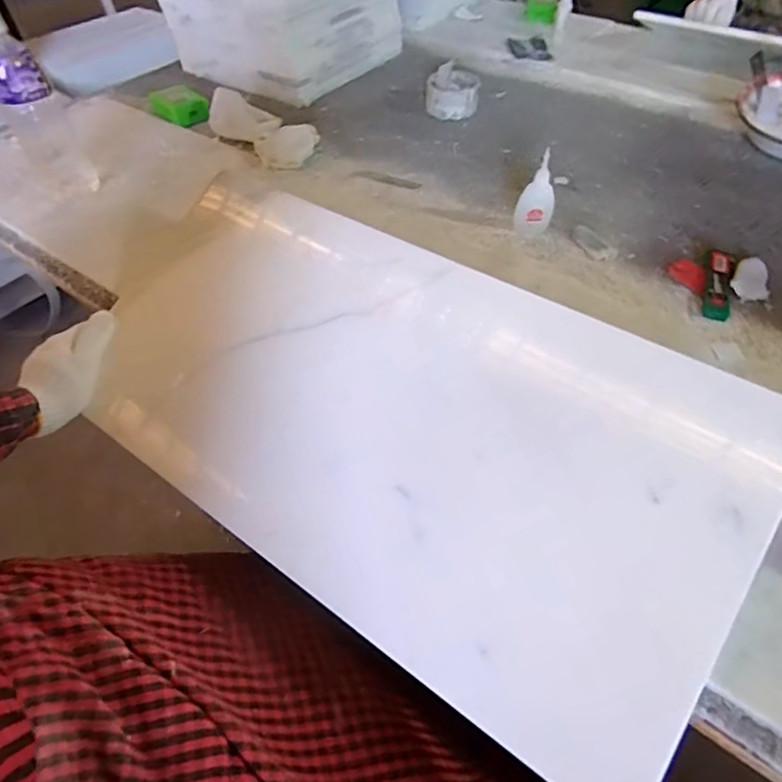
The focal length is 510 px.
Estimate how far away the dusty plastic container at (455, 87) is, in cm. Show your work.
Edges: (452, 60), (452, 121)
True size ≈ 10.0 cm
Apparent size = 121 - 60 = 61 px
Distance = focal length · true size / apparent size = 510 · 10.0 / 61 = 83.6 cm
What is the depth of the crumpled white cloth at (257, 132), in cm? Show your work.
Edges: (209, 108), (313, 154)
True size ≈ 17.1 cm
Apparent size = √((313 - 209)² + (154 - 108)²) = 114 px
Distance = focal length · true size / apparent size = 510 · 17.1 / 114 = 76.5 cm
